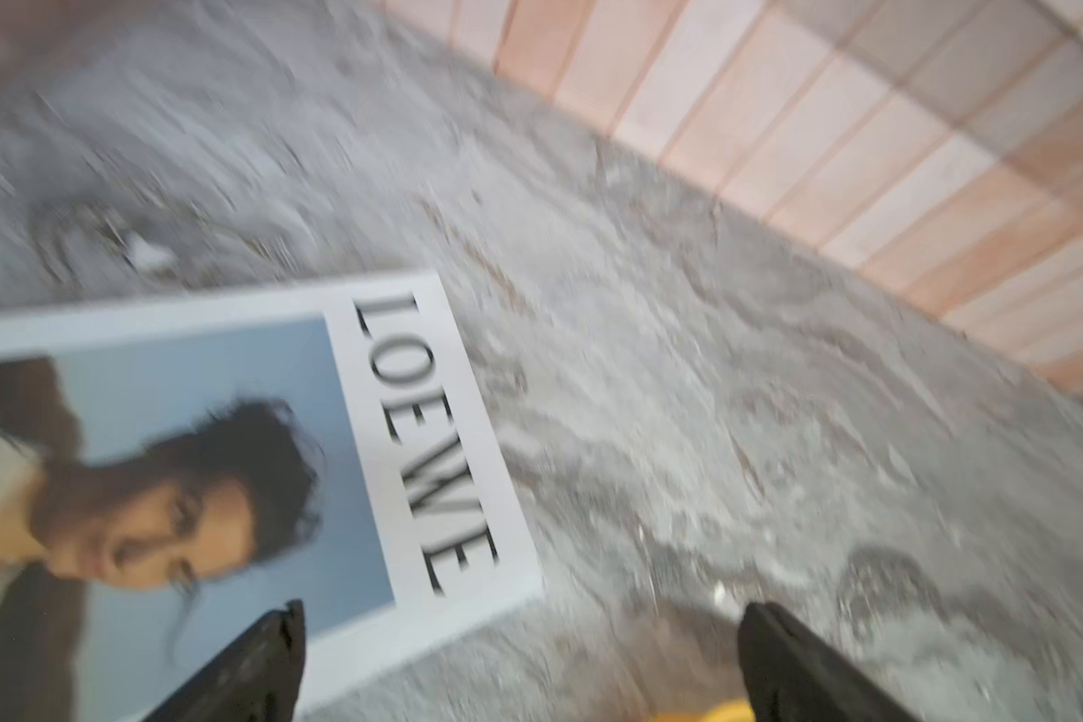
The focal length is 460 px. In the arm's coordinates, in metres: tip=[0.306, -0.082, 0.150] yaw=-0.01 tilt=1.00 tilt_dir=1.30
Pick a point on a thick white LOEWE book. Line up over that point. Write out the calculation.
Thick white LOEWE book: at (144, 468)
Going straight down, the gripper lands at: (426, 614)
Gap right in the picture ~ -0.106 m
Gap up in the picture ~ 0.045 m
Picture right, in the arm's axes = (cos(yaw), sin(yaw)) = (cos(-0.01), sin(-0.01)) = (1.000, -0.010)
Picture up, in the arm's axes = (-sin(yaw), cos(yaw)) = (0.010, 1.000)
Move = gap right * picture right + gap up * picture up = -0.106 * (1.000, -0.010) + 0.045 * (0.010, 1.000) = (-0.106, 0.046) m
Target = tip + move = (0.306, -0.082) + (-0.106, 0.046) = (0.200, -0.036) m
Length of the move = sqrt((-0.106)**2 + 0.046**2) = 0.116 m
Already lined up (within 0.02 m)? 0.116 >= 0.02, so no
